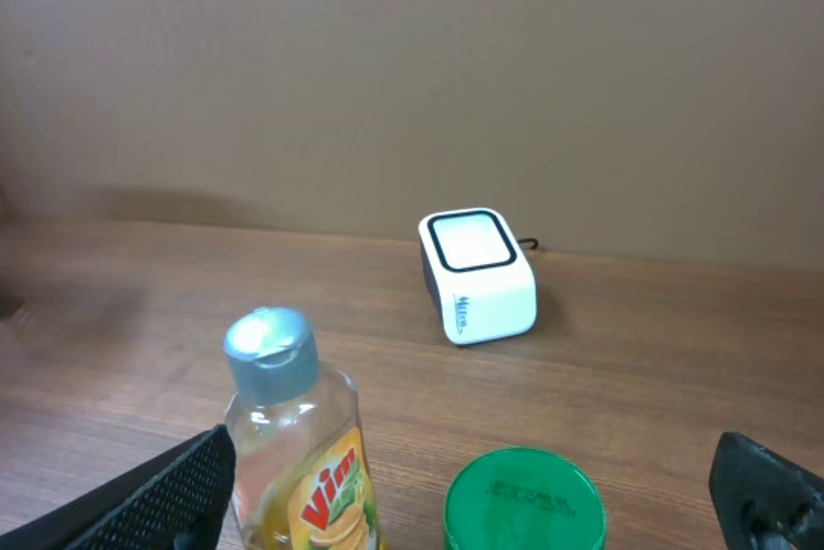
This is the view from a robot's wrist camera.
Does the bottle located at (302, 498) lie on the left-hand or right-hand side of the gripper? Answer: Left.
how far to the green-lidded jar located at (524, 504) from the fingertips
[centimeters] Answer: 12.5 centimeters.
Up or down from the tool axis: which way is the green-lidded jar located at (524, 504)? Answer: Down.
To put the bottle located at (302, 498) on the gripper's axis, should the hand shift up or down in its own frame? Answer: Down.
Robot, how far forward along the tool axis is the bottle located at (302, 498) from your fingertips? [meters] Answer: 0.066 meters.
